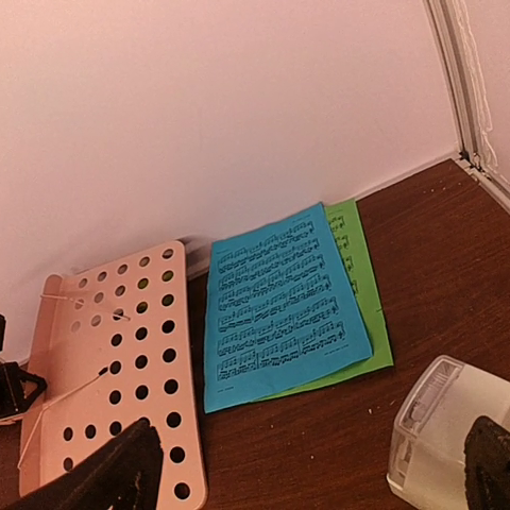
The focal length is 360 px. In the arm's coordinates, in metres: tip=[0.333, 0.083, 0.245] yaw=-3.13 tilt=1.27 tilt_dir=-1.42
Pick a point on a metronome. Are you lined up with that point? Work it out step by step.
Metronome: pixel (459, 430)
Going straight down, the gripper lands at: (426, 507)
Error right in the image ≈ 0.041 m
Error up in the image ≈ 0.007 m
Image right, in the arm's axes = (cos(yaw), sin(yaw)) = (cos(-3.13), sin(-3.13)) = (-1.000, -0.012)
Image up, in the arm's axes = (-sin(yaw), cos(yaw)) = (0.012, -1.000)
Move = error right × image right + error up × image up = 0.041 × (-1.000, -0.012) + 0.007 × (0.012, -1.000) = (-0.041, -0.007) m
Target = tip + move = (0.333, 0.083) + (-0.041, -0.007) = (0.292, 0.076) m
Length of the move = √((-0.041)² + (-0.007)²) = 0.042 m
Lined up (within 0.02 m)? 0.042 ≥ 0.02, so no
